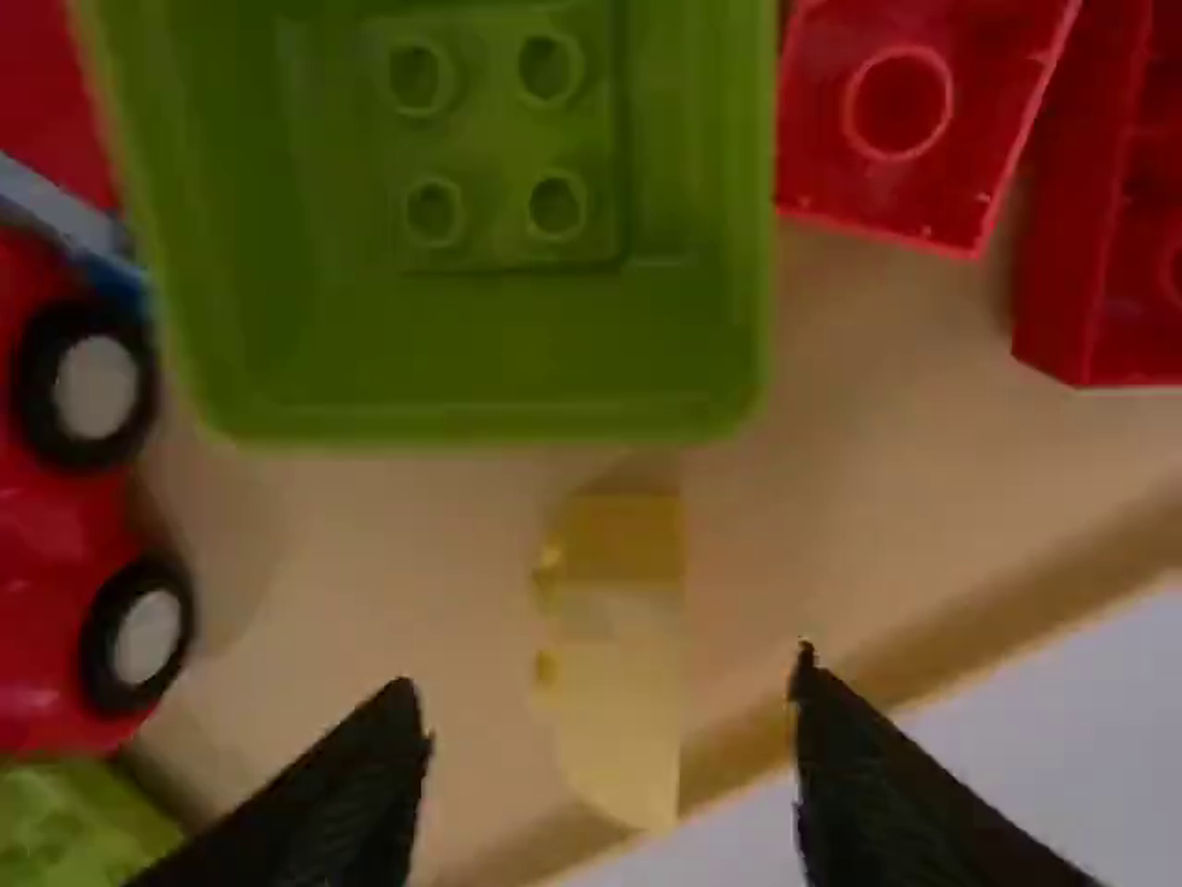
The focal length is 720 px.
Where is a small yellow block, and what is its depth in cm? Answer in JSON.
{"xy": [621, 647], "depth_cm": 10.9}
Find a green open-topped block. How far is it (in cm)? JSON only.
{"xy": [497, 353], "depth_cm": 8.7}
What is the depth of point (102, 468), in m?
0.12
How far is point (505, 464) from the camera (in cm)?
13.3
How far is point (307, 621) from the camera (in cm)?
14.8
